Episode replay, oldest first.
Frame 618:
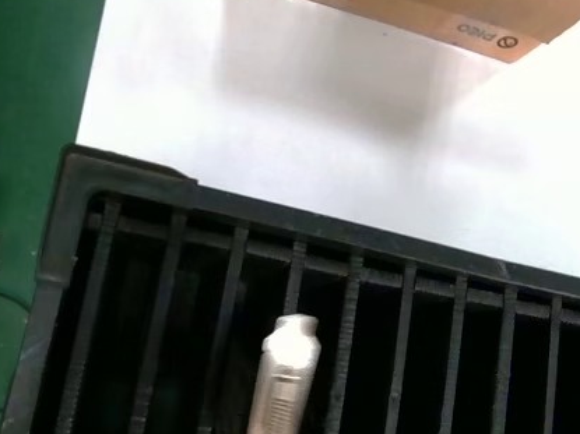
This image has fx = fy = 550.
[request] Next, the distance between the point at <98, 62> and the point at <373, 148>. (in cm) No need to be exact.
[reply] 26 cm
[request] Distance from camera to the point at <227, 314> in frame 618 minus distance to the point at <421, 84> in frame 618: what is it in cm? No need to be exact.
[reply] -23 cm
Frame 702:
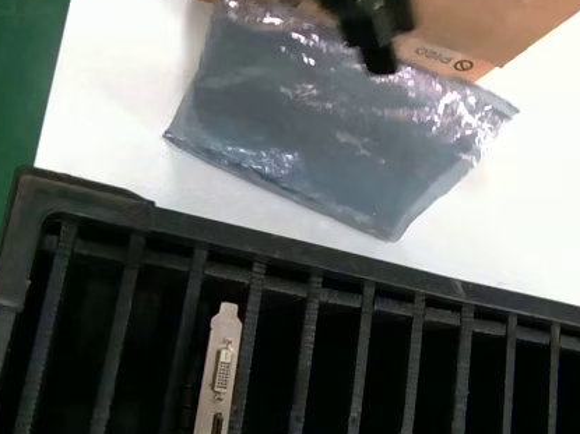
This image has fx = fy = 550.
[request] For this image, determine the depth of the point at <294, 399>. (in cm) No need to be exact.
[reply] 34 cm
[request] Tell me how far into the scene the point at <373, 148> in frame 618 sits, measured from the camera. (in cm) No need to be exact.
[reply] 52 cm
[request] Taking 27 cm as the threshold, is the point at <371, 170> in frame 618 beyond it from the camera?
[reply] Yes
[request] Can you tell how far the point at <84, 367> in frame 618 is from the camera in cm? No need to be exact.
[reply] 30 cm
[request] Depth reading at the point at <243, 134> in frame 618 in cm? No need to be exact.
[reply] 49 cm
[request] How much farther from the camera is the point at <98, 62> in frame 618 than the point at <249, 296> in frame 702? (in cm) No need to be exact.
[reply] 12 cm
